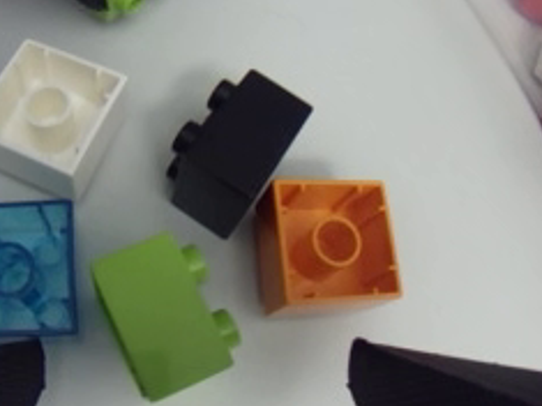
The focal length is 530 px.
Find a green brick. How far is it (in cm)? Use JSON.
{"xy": [167, 317], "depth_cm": 10.6}
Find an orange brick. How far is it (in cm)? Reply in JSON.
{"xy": [333, 241], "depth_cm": 13.5}
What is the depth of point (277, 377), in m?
0.135
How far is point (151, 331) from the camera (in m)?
0.104
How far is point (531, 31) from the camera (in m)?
0.172
